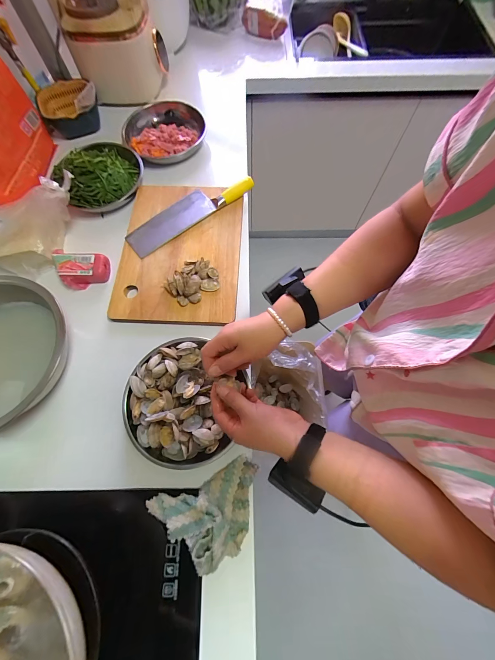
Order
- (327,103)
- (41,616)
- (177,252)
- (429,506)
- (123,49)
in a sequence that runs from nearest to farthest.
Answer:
(429,506) < (41,616) < (177,252) < (123,49) < (327,103)

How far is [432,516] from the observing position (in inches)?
10.23

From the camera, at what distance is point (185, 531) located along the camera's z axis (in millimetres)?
402

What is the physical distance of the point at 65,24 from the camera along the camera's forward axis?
67.3 centimetres

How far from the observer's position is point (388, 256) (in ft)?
1.166

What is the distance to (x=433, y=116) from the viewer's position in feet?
3.346

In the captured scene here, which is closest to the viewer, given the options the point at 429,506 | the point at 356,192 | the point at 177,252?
the point at 429,506

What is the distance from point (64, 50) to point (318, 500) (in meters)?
1.155

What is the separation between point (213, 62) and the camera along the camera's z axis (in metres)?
1.031

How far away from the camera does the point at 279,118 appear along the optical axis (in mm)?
955

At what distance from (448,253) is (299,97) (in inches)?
39.48

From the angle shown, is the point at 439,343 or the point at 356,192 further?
the point at 356,192

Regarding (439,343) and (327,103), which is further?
(327,103)

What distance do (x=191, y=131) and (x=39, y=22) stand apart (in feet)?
1.379

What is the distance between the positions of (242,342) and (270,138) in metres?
0.946

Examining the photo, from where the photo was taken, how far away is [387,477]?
11.48 inches

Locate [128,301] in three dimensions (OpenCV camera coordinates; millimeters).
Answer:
(-243, -58, 556)

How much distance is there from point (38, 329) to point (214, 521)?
474 mm

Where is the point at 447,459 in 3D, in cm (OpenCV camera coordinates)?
(17.5, 11.3, 23.9)

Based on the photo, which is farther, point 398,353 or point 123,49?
point 123,49

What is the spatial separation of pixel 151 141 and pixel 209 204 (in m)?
0.270

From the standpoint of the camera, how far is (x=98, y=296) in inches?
23.81

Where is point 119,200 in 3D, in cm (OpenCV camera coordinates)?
(-30.0, -30.4, 63.9)
